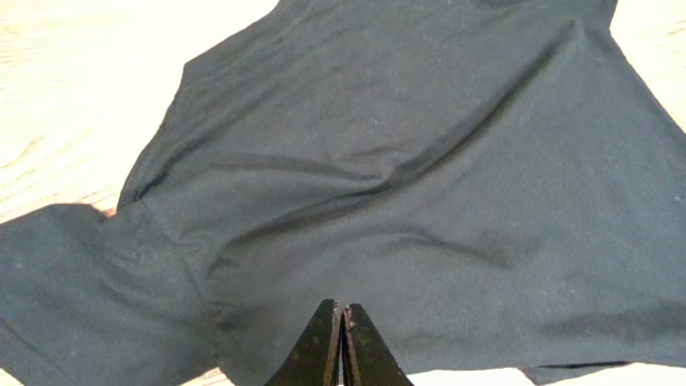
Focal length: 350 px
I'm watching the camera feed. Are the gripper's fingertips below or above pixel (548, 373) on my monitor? above
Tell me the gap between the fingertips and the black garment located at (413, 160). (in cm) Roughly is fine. 23
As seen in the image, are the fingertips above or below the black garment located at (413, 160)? below
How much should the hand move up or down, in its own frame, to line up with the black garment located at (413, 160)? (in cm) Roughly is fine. down by 4
